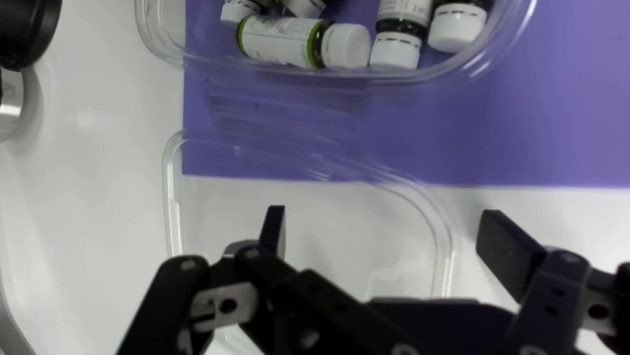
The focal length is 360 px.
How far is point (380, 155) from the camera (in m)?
0.190
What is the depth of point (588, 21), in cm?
14.6
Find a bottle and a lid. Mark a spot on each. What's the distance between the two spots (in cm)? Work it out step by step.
Bottle: pixel (309, 43), depth ≈ 17.2 cm
Lid: pixel (396, 46), depth ≈ 16.0 cm
Difference across the image ≈ 3.9 cm
Depth difference = 17.2 - 16.0 = 1.2 cm
Straight-line distance = sqrt(difference across the image^2 + depth difference^2) = sqrt(3.9^2 + 1.2^2) = 4.1 cm
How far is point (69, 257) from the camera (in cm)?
34.2
